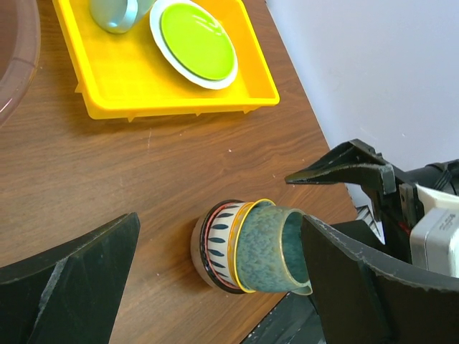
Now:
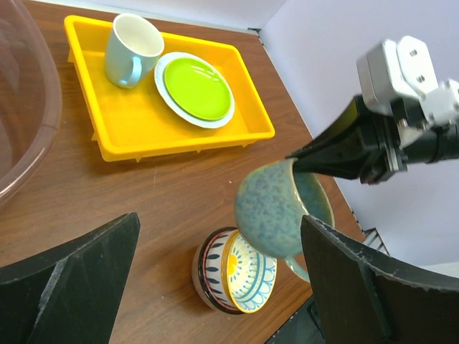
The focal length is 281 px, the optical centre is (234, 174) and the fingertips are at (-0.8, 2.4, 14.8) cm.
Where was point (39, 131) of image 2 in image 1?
[10, 67]
